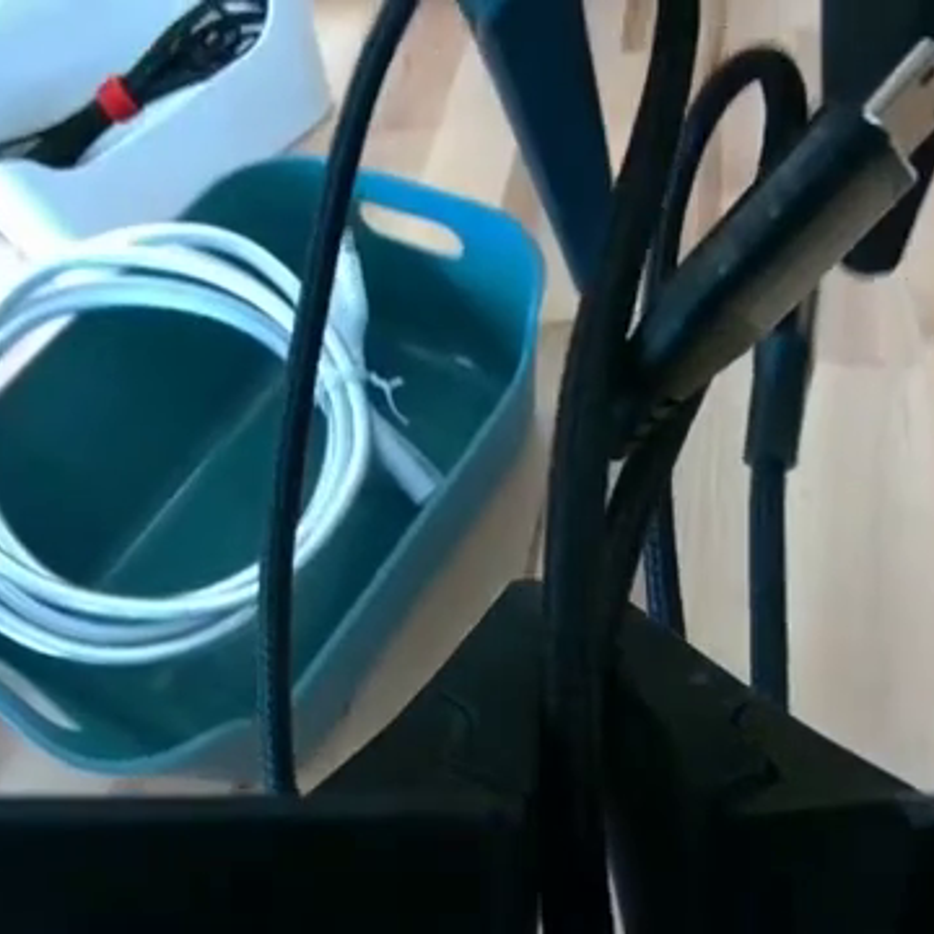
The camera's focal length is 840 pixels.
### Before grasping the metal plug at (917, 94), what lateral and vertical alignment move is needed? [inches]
Right: 1.4 in; up: 2.5 in

